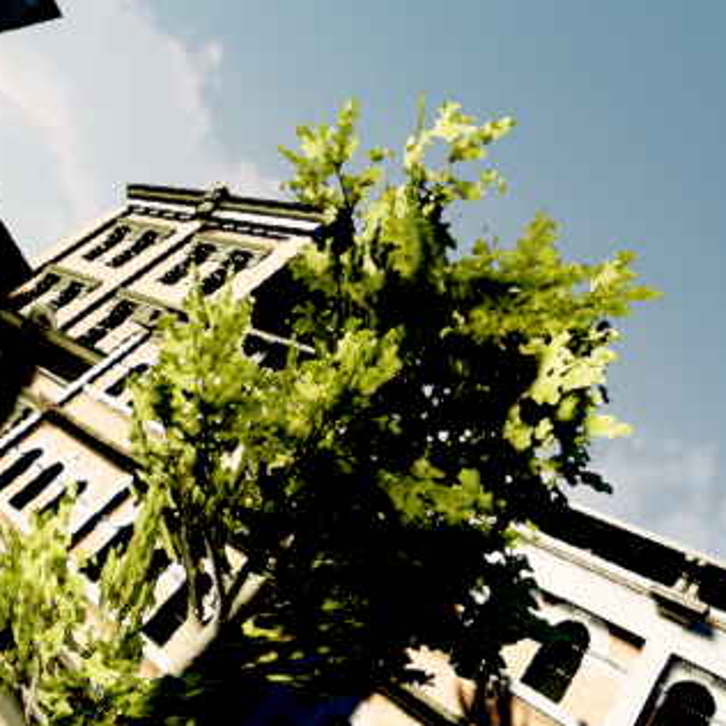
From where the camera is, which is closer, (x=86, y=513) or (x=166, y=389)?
(x=166, y=389)

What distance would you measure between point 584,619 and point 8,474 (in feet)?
36.3

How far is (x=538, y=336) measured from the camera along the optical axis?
7.74 m

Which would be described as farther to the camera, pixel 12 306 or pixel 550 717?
pixel 12 306

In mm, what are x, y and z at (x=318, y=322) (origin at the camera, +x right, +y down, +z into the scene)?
(-582, -563, 9055)

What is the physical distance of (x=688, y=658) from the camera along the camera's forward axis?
9.87 m

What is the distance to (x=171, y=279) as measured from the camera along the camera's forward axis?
21279 mm

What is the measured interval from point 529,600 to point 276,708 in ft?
18.3

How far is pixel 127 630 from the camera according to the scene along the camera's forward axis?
21.8 feet

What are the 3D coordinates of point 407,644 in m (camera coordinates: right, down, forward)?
(0.38, 2.54, 7.26)

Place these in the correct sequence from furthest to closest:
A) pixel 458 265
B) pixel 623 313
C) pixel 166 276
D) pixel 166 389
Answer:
pixel 166 276 > pixel 623 313 > pixel 458 265 > pixel 166 389

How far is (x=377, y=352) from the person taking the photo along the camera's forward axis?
23.9ft

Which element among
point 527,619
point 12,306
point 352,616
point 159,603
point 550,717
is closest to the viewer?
point 527,619

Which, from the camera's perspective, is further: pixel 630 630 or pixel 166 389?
pixel 630 630

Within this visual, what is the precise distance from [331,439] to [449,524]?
1236mm

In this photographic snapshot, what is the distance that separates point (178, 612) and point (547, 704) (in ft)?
16.8

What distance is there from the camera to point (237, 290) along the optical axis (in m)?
18.6

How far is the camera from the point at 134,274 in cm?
2154

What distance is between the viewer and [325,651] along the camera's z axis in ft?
26.9

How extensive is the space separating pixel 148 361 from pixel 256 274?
4068mm

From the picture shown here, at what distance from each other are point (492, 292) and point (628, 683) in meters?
5.44

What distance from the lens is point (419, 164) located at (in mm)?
8108

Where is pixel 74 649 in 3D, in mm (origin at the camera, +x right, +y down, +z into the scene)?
(-2980, 2852, 7761)
